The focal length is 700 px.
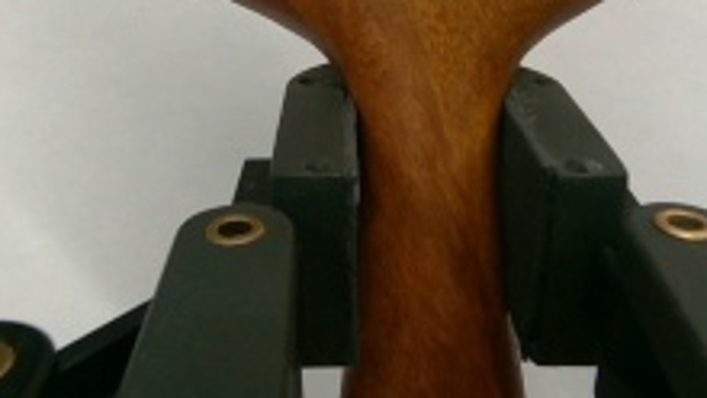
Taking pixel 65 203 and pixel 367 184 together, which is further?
pixel 65 203

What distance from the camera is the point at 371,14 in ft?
0.30

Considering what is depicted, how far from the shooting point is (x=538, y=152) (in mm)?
80

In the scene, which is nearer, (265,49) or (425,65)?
(425,65)

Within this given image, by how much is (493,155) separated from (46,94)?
16.2 cm

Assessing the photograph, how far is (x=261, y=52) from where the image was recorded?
8.61 inches

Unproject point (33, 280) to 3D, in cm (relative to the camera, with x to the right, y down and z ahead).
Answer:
(-8.0, 2.0, 17.9)

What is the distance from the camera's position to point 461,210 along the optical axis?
0.301ft

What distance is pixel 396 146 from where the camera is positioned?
9.3 centimetres

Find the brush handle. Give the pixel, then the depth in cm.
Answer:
(429, 235), 9.1 cm

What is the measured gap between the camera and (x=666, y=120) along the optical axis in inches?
8.21

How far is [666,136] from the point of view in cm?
20.6

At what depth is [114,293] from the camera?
0.582 ft

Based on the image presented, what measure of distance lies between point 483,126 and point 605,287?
2.6cm

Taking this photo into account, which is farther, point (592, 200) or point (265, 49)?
point (265, 49)

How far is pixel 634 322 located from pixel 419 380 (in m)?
0.03

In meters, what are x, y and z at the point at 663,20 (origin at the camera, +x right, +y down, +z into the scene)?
(0.106, -0.061, 0.230)
